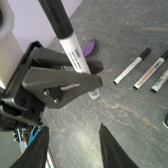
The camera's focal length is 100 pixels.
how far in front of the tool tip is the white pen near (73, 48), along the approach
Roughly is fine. 0.02 meters
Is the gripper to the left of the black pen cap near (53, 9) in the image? No
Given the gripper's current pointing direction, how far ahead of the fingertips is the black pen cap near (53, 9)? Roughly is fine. 0.01 meters
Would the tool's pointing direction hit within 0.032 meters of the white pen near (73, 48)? No
